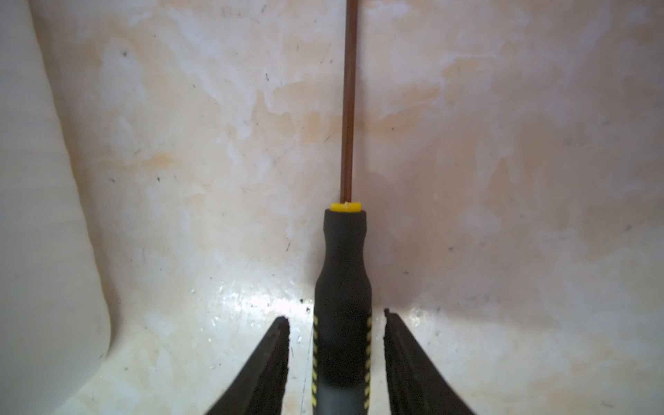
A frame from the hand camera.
Q1. Point (x=504, y=399) is how far from the camera?
A1. Its depth is about 10.8 cm.

Q2. Checking: how far is point (x=449, y=69) from my camera right now?
A2. That's 9.0 cm.

Q3. Estimate the camera's range to the slim black-handled screwdriver at (x=343, y=258).
A3. Roughly 8.7 cm from the viewpoint.

Q4. Tell me how far into the scene point (x=241, y=242) sits, measured from the camera.
A4. Around 11.2 cm.

Q5. Distance of point (x=551, y=289) from the lens?
A5. 9.8 cm.

Q6. In this photo, does point (x=58, y=229) lie less than 22 cm from the point the shot was taken from? Yes or no?
A6. yes

